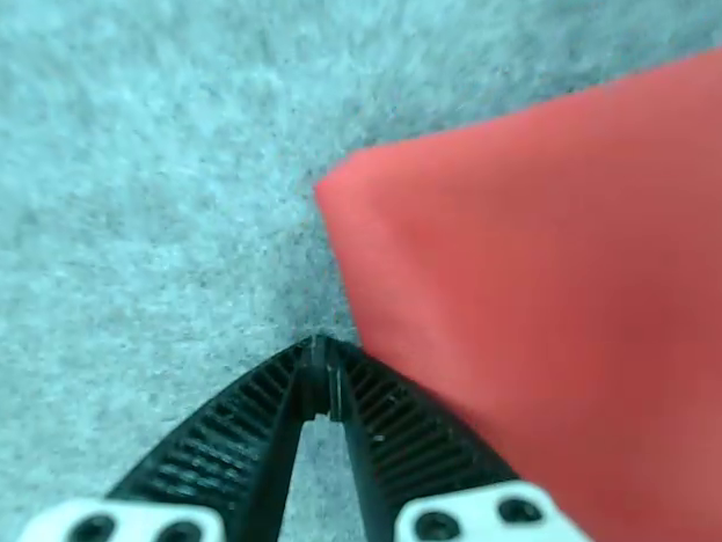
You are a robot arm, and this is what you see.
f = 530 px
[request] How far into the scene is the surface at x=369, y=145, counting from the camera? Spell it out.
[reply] eleven centimetres
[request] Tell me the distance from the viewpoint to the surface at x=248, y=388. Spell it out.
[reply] ten centimetres
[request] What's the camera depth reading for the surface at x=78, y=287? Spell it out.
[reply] eleven centimetres
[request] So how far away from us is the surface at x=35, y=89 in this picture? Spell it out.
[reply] ten centimetres
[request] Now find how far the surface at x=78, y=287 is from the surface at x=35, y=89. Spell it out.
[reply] four centimetres
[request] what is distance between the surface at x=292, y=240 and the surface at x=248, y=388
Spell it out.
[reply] three centimetres
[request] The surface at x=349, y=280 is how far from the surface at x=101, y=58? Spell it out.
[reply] seven centimetres
